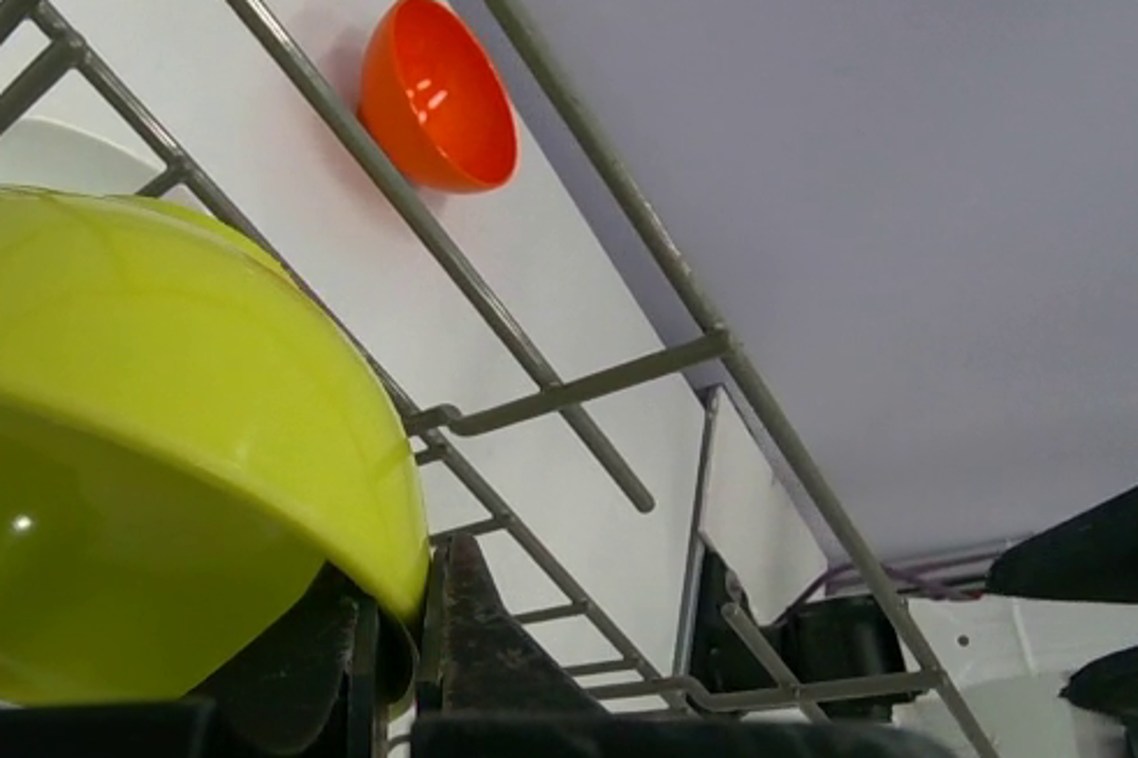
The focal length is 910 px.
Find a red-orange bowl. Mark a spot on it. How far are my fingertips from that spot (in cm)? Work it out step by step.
Where the fingertips would meet: at (418, 540), depth ≈ 14.9 cm
Red-orange bowl: at (436, 93), depth ≈ 53.4 cm
Forward = object depth - fingertip depth = 53.4 - 14.9 = 38.5 cm
Right of the fingertips ≈ -0.4 cm
Down from the fingertips ≈ -22.2 cm
Straight-line distance = √(forward² + right² + down²) = √(38.5² + (-0.4)² + (-22.2)²) = 44.4 cm
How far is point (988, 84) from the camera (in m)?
0.633
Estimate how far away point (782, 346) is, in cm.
83.0
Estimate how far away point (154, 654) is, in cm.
17.2
